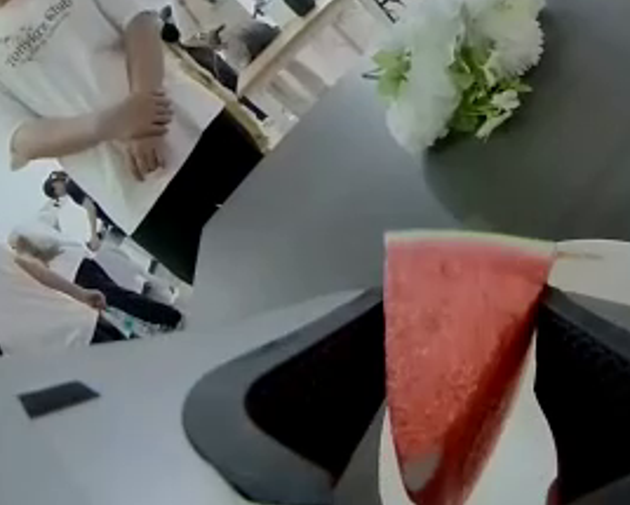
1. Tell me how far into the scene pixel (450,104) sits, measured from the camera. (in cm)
20.2 cm.
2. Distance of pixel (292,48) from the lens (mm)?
1493 mm.
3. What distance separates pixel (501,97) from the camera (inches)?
6.9 in.
